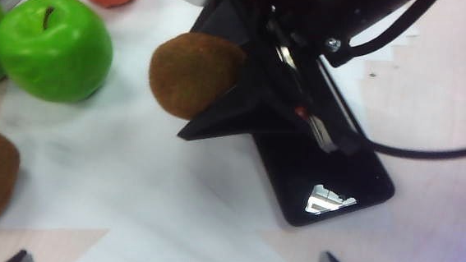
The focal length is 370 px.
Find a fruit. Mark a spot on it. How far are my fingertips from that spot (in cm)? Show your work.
Where the fingertips would meet: at (173, 257), depth: about 9.5 cm
Fruit: at (53, 43), depth: about 25.5 cm
Forward = object depth - fingertip depth = 25.5 - 9.5 = 16.0 cm
Right of the fingertips: about -9.7 cm
Down from the fingertips: about -8.2 cm
Total distance = sqrt(forward^2 + right^2 + down^2) = sqrt(16.0^2 + (-9.7)^2 + (-8.2)^2) = 20.4 cm
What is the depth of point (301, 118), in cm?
18.6
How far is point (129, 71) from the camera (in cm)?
32.7
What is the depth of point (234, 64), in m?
0.226
